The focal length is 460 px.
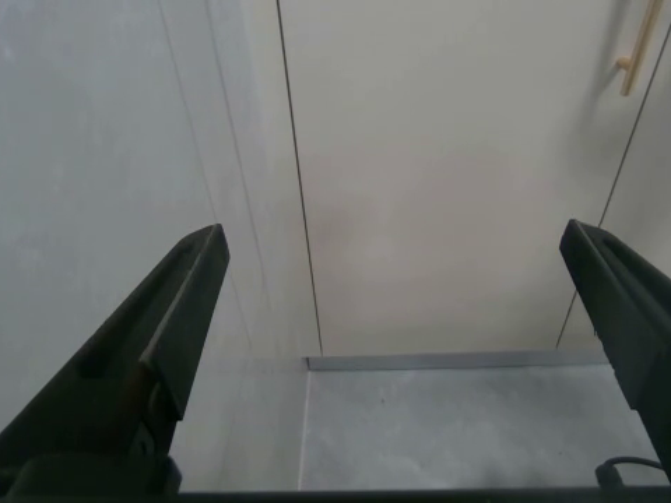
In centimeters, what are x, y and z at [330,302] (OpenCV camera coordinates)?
(-0.6, 7.4, 66.9)

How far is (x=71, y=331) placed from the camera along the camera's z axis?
0.173 meters

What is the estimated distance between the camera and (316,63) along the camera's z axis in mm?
454

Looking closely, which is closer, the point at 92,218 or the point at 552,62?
the point at 92,218

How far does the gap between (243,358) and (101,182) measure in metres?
0.241

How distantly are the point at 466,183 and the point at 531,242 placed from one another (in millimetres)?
132

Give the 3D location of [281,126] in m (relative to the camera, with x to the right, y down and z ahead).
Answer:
(-0.057, -0.136, 0.501)

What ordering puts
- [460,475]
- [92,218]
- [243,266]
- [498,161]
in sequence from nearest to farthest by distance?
[92,218]
[243,266]
[498,161]
[460,475]

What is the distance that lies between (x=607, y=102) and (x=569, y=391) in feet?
1.801

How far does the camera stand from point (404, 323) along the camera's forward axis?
27.09 inches

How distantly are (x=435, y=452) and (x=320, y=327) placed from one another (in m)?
0.288

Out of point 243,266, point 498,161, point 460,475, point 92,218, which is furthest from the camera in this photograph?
point 460,475

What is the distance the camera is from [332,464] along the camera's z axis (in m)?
0.739

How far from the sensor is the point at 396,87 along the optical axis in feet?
1.512

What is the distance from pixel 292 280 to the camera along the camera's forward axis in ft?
2.135

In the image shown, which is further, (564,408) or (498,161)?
(564,408)

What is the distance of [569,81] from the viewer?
0.448 metres

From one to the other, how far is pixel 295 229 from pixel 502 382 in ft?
1.643

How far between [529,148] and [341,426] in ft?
1.792

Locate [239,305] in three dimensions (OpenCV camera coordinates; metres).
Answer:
(-0.079, 0.045, 0.387)

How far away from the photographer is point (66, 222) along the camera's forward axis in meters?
0.170

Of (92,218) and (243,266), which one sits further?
(243,266)

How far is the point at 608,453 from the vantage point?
715 millimetres
